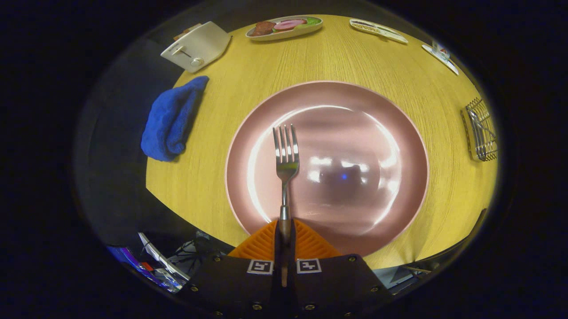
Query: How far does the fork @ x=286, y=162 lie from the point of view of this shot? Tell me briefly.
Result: Estimated at 14.2 centimetres.
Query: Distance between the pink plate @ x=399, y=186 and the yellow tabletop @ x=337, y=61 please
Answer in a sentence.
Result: It's about 20.4 centimetres.
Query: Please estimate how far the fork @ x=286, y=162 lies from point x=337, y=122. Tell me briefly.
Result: approx 6.8 centimetres
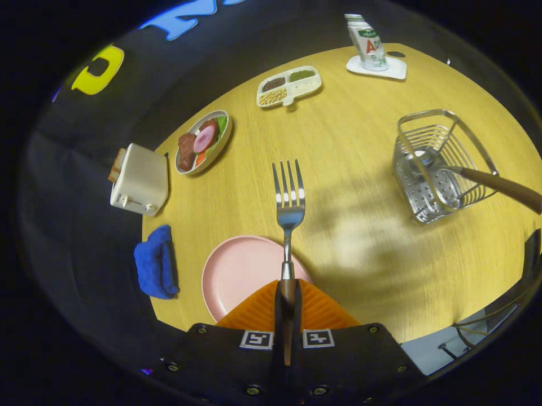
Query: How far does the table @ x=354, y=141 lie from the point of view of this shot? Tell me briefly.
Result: Estimated at 23.9 centimetres.
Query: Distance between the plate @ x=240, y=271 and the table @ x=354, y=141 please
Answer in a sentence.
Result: It's about 28.1 centimetres.
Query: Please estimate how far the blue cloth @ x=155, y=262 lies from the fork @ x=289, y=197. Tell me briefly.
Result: approx 34.9 centimetres
